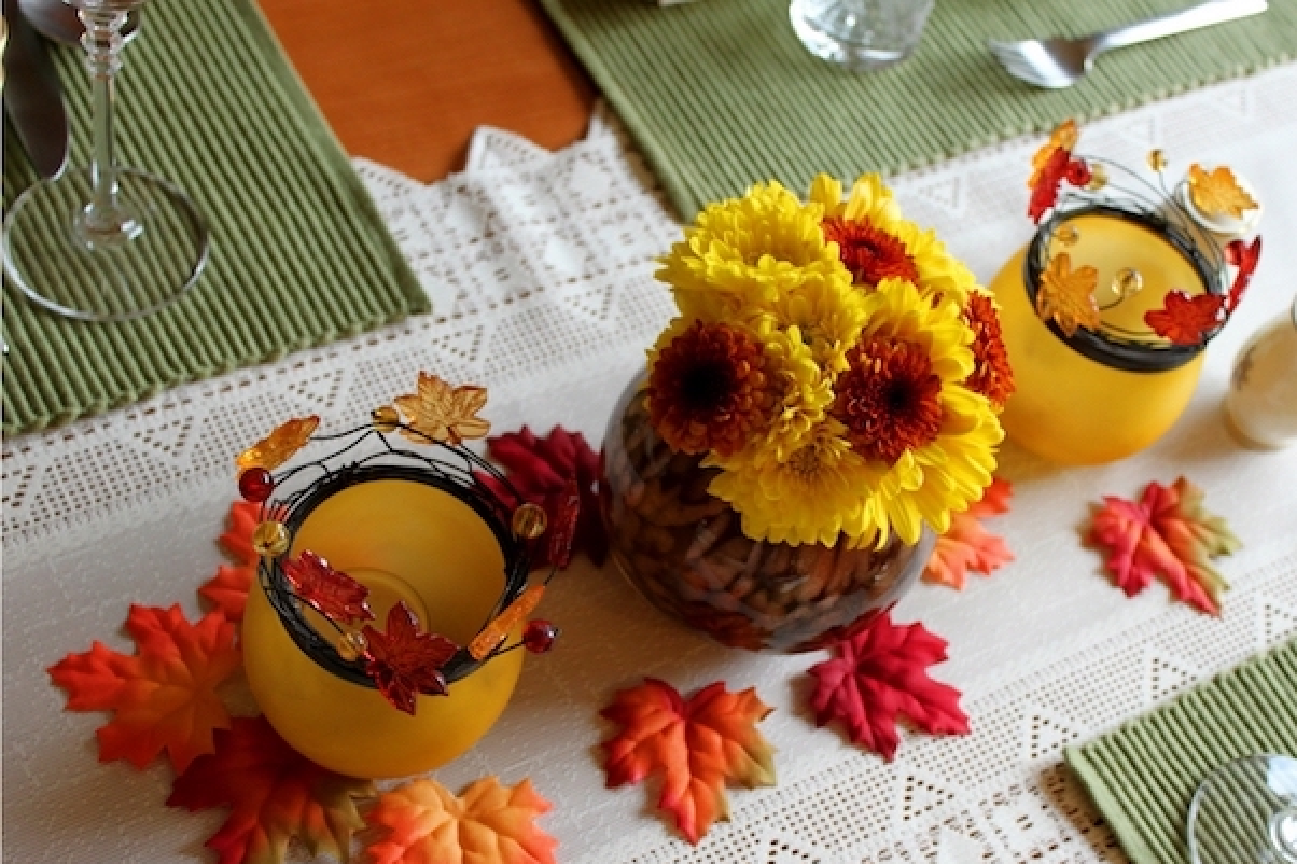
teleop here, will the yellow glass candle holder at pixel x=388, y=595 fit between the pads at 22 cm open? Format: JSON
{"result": true}
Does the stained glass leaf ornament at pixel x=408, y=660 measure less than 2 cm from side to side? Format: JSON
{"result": false}
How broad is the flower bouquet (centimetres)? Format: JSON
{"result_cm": 16.5}
